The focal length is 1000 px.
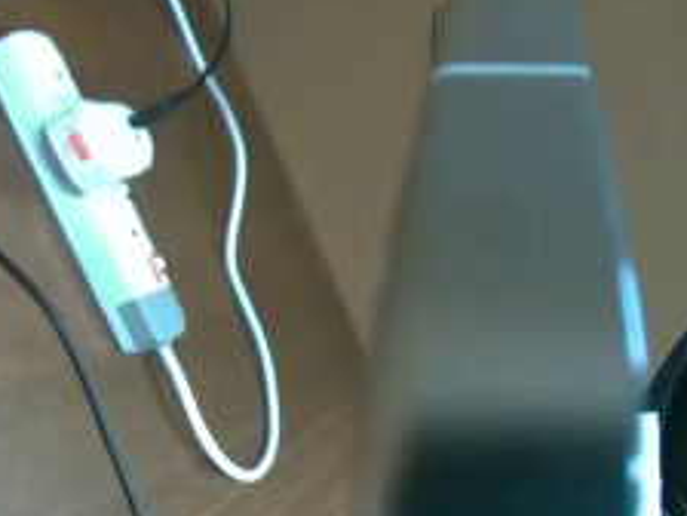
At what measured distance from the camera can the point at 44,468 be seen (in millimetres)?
527

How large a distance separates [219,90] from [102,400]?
1.462ft

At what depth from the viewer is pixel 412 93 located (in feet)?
3.311

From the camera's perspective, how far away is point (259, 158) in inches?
39.39

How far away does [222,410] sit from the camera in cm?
71.9

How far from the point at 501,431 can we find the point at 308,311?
0.898 m

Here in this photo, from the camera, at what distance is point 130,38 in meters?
0.842

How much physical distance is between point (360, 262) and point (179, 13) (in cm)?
29.4

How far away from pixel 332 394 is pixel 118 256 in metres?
0.335

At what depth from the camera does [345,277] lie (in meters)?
1.051

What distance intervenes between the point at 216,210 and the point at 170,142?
66mm

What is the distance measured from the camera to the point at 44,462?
52.9 cm

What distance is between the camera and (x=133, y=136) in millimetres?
635

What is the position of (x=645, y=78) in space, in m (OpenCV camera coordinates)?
(0.292, -0.173, 0.935)

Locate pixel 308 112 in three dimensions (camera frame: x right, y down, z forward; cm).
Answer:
(-3.1, -14.7, 104.7)

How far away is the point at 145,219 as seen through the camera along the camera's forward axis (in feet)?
2.419

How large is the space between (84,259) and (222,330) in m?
0.160

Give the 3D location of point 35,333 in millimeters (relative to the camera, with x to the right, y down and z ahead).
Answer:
(-163, 42, 568)
